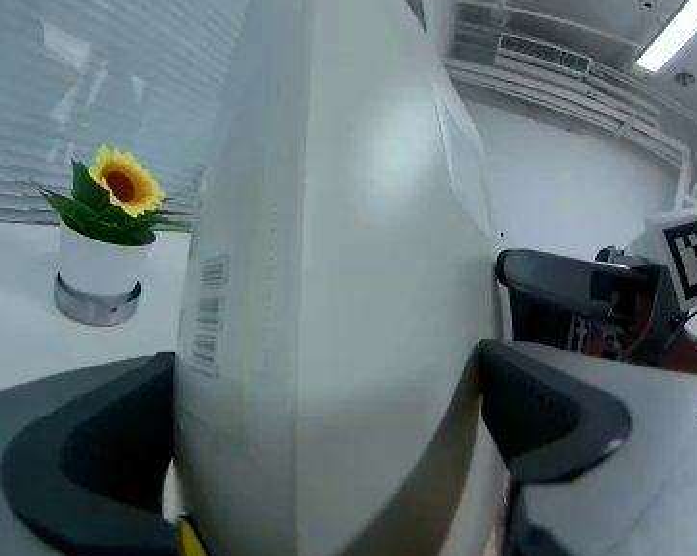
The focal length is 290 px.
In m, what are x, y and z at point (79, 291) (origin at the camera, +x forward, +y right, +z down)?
(0.231, -0.266, 0.029)

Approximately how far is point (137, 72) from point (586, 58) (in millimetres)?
3363

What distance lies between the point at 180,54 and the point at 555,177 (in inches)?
137.15

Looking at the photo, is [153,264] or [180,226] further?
[180,226]

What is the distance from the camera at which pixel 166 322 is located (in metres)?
0.333

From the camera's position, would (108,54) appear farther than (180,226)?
No

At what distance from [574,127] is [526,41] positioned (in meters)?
1.228

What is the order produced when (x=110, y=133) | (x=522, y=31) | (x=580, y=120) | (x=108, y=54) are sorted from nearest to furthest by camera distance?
(x=108, y=54), (x=110, y=133), (x=522, y=31), (x=580, y=120)

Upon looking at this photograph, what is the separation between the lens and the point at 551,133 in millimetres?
2612

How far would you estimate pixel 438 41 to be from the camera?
1847mm

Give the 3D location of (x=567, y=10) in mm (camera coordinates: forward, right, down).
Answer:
(1561, 2074, -2225)

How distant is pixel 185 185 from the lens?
60.5cm

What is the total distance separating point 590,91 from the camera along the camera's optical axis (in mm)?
2014

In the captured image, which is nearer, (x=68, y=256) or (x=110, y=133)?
(x=68, y=256)

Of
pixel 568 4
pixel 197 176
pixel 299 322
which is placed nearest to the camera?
pixel 299 322

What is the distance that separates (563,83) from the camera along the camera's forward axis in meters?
2.064

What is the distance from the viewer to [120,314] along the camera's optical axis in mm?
274

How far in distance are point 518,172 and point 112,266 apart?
3.409m

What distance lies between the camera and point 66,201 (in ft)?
0.662

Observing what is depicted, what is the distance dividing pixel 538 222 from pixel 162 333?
131.74 inches

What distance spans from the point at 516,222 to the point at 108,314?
3.283 metres

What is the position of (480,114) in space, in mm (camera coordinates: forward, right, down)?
(2725, 1503, -1727)

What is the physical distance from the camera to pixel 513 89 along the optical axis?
7.645 feet
